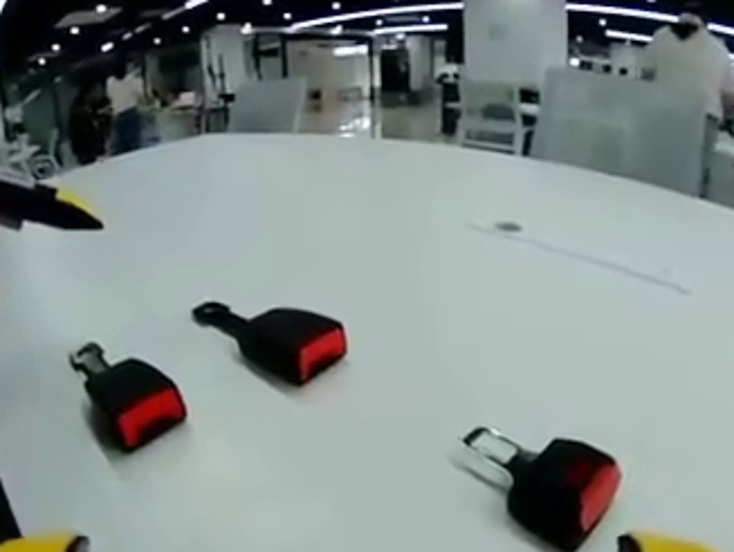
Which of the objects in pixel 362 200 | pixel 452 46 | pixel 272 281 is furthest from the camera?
pixel 452 46

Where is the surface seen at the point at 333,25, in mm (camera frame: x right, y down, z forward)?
(-423, -3671, 6214)

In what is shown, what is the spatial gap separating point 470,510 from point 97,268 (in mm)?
523

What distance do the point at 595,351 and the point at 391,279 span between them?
20.9cm

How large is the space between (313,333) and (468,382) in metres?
0.111

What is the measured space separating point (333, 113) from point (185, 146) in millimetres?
4991

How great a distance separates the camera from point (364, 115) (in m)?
6.233

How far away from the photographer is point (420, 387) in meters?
0.310

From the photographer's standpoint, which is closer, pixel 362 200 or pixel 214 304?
pixel 214 304

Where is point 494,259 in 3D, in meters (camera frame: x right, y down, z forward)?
(0.144, -0.021, 0.519)

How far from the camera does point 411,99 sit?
5.983 meters

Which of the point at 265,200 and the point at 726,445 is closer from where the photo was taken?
the point at 726,445

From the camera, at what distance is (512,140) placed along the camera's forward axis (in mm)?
2986

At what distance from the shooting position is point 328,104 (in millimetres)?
6226

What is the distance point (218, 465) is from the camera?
0.242 meters

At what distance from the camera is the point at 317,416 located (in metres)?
0.284

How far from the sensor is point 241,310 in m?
0.416

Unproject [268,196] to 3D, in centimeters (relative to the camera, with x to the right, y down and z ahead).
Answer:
(-16.9, -14.0, 80.2)

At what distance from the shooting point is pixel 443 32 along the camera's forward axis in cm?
583.6

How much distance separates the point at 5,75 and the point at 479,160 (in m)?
6.484

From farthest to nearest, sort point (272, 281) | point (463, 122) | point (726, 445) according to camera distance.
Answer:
point (463, 122) > point (272, 281) > point (726, 445)

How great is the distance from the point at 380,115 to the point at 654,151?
5392 mm

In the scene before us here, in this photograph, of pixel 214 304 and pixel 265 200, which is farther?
pixel 265 200
